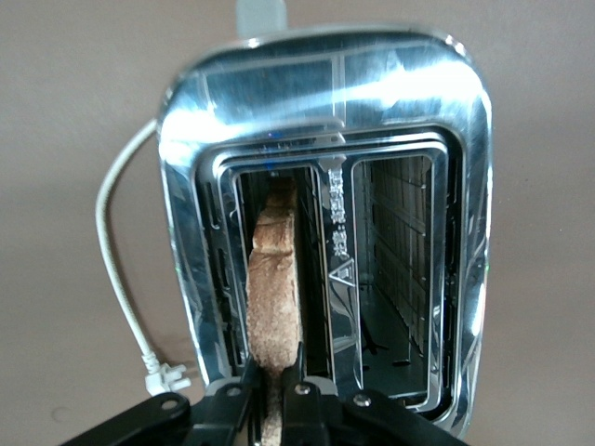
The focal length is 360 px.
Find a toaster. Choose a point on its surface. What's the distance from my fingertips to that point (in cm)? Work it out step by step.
Where the fingertips would meet: at (277, 363), depth ≈ 16.4 cm
Toaster: at (373, 115), depth ≈ 14.9 cm
Ahead = object depth − fingertip depth = 14.9 − 16.4 = -1.5 cm
Right of the fingertips ≈ 4.0 cm
Down from the fingertips ≈ -10.8 cm
Distance = √(ahead² + right² + down²) = √((-1.5)² + 4.0² + (-10.8)²) = 11.6 cm
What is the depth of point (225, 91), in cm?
14.4
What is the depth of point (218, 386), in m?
0.13
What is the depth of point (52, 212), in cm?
33.5
